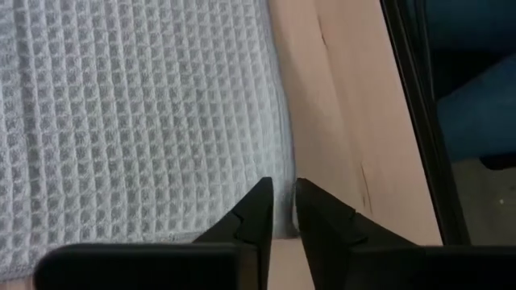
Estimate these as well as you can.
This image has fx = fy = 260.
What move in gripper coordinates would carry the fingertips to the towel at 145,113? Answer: Left: 2.7 inches, up: 1.1 inches, forward: 1.3 inches.
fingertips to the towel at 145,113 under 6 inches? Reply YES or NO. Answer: YES.
